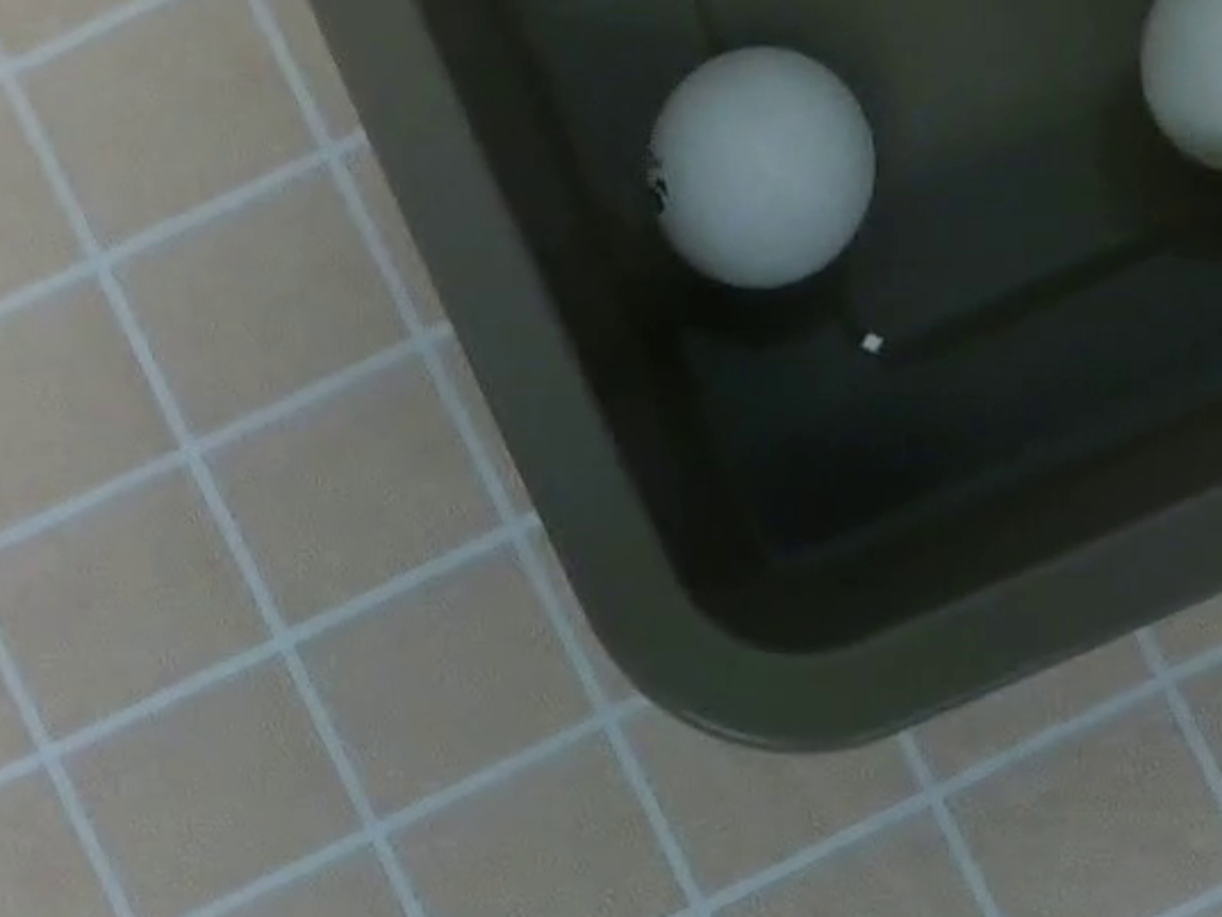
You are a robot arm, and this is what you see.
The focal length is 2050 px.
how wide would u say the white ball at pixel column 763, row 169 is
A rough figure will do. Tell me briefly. The width across the white ball at pixel column 763, row 169 works out to 4 cm.
